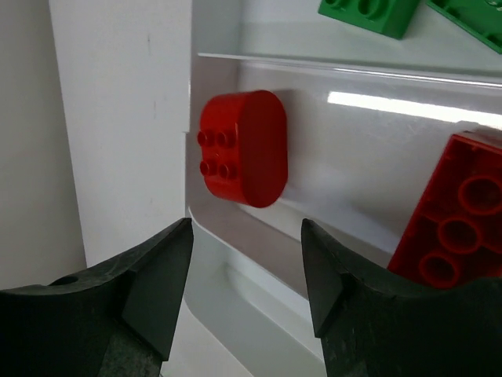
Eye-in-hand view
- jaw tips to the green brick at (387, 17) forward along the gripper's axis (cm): 3.9
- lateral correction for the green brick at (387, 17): right
